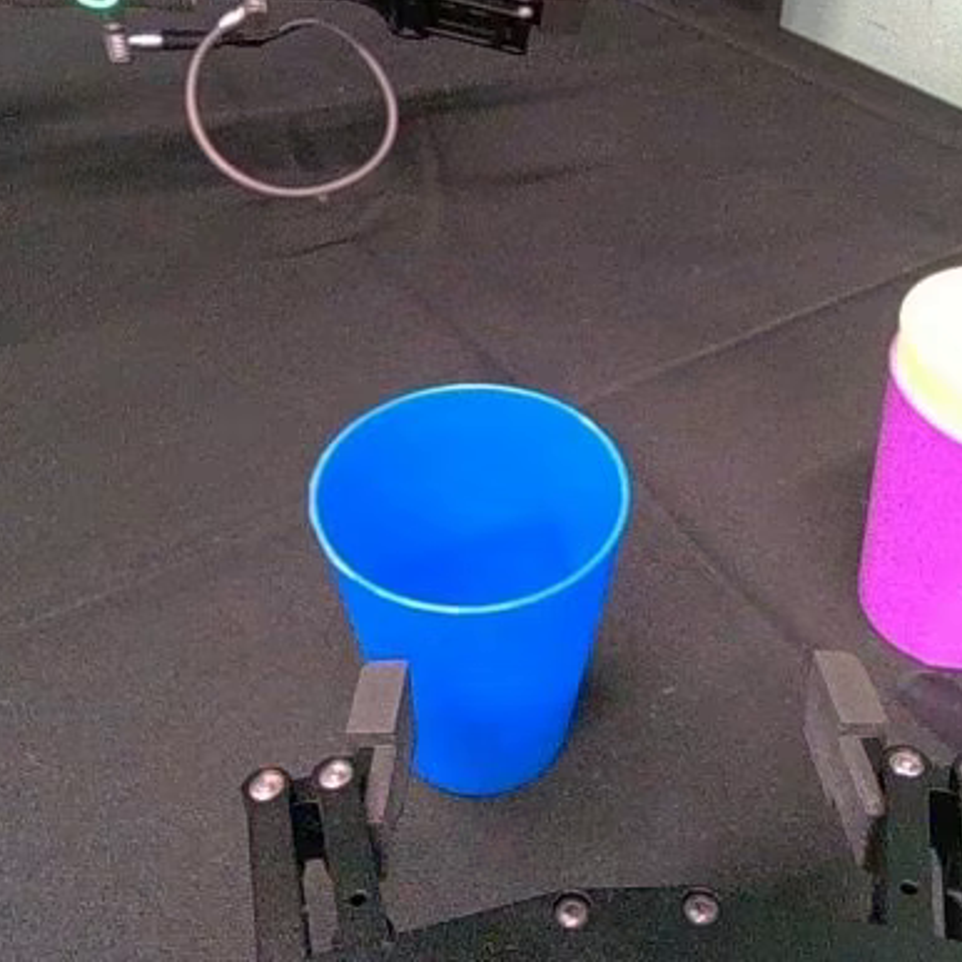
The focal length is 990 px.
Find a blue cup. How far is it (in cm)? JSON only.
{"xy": [469, 502], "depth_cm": 23.6}
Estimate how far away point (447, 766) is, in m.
0.219
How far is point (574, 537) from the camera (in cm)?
22.8
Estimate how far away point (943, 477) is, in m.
0.219
